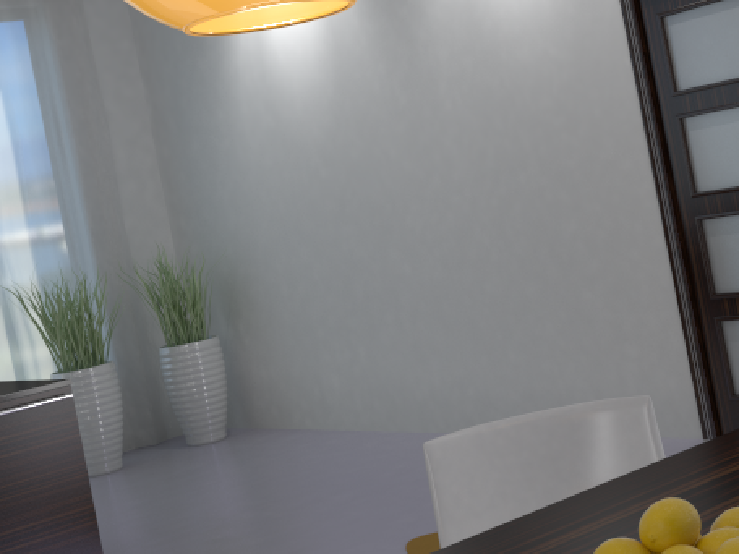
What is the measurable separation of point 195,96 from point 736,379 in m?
4.55

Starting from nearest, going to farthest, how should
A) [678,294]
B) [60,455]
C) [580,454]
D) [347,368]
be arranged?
1. [580,454]
2. [60,455]
3. [678,294]
4. [347,368]

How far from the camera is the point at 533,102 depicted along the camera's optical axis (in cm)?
684

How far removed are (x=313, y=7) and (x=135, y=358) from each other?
8.36 meters

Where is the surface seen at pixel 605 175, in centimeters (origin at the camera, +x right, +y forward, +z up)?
(108, 654, 46)

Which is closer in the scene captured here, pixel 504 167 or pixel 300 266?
pixel 504 167

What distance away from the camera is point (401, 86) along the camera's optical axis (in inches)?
302

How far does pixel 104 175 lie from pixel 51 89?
2.15 ft

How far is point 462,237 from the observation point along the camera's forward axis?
24.5ft

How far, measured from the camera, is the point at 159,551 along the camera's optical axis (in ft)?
21.2

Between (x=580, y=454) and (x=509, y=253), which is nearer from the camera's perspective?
(x=580, y=454)

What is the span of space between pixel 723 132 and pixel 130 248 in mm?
5003

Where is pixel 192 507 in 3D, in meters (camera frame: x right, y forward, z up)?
(-0.86, 7.31, -1.13)

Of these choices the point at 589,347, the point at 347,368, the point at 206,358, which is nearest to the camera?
the point at 589,347

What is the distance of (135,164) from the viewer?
993cm

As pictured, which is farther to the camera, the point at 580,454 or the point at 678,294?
the point at 678,294

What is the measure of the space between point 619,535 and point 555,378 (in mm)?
5046

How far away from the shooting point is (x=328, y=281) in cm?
858

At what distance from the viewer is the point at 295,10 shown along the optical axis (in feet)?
5.11

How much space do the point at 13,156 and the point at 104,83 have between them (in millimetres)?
859

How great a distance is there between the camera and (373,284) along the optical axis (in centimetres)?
821

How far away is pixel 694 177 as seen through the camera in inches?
242

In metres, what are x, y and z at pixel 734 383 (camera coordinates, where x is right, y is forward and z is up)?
(1.59, 6.19, -0.47)
